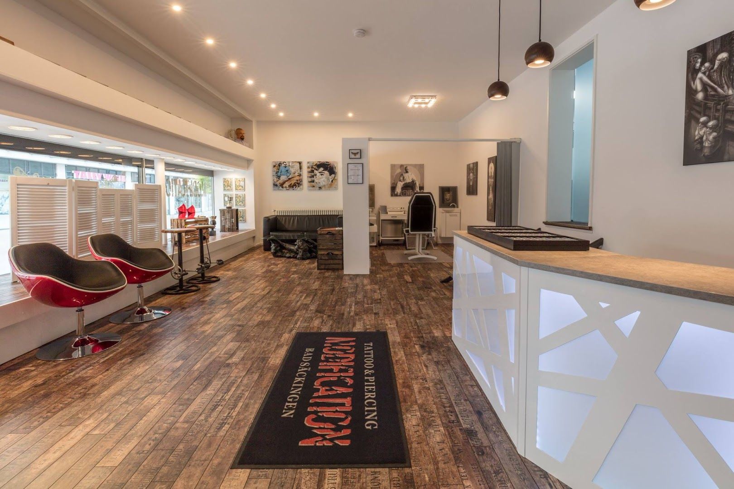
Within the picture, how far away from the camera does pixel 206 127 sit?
7.96 metres

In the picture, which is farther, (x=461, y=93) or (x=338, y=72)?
(x=461, y=93)

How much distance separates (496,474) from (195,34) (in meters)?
5.46

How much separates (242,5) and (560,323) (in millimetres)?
4284

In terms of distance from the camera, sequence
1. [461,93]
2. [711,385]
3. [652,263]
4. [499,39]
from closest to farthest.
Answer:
[711,385], [652,263], [499,39], [461,93]

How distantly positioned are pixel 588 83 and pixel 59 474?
21.4 feet

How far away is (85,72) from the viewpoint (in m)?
4.57

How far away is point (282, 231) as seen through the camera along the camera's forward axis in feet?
29.7

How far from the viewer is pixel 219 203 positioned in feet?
31.2

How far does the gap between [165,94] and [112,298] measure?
3722 millimetres

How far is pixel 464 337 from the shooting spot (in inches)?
120

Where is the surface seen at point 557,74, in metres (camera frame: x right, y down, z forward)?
(2.61, -2.32, 5.28)

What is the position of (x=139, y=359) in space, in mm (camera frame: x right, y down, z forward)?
(-1834, 929, 3117)

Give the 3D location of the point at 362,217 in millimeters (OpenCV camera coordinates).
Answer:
(-78, -441, 6324)

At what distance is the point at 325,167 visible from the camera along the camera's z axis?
10.1 meters

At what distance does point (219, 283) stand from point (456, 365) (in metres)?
4.14

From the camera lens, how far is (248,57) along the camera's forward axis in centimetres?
558

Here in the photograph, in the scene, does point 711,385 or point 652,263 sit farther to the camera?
point 652,263

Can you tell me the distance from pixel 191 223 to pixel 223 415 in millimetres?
5609

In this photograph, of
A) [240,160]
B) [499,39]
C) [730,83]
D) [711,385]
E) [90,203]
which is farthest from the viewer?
[240,160]

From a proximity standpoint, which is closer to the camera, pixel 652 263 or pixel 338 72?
pixel 652 263

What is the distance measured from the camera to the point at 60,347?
3.30 metres

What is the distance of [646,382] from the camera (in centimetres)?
140
